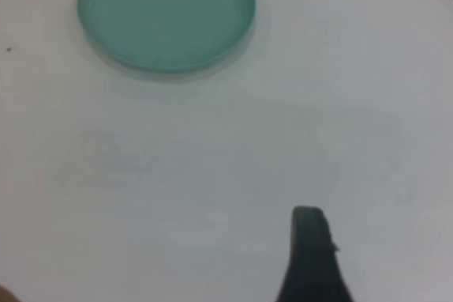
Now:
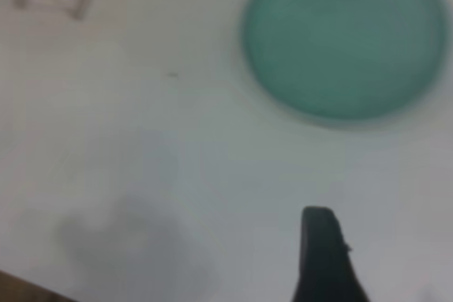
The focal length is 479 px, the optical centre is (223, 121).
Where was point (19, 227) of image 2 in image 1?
out of view
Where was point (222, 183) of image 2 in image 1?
[71, 135]
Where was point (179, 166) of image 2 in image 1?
[26, 125]
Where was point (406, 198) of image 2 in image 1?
[235, 126]
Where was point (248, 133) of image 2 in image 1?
[95, 90]
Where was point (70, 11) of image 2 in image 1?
out of view
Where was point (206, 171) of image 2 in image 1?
[54, 127]
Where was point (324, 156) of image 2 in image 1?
[166, 102]
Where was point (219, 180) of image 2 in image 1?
[68, 133]
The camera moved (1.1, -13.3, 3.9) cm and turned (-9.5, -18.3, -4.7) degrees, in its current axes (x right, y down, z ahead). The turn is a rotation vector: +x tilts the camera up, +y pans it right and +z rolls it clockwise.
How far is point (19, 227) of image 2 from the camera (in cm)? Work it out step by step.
In image 1: out of view, so can't triangulate
Depth by eye: about 48.3 cm
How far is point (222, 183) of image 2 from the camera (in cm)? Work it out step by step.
In image 1: (71, 135)
Lens distortion: small
With the camera's turn undone = (71, 135) rotated by (9.5, 18.3, 4.7) degrees = (231, 50)
Disparity in y = 50 - 183 = -133 px
Pixels from centre = 50 - 121 = -71 px
Depth = (focal length * move down - pixels from centre * move ahead) / disparity = (479 * (-13.3) - (-71) * 3.9) / (-133) = (-6370.7 - (-276.9)) / (-133) = -6093.8 / (-133) = 45.8 cm
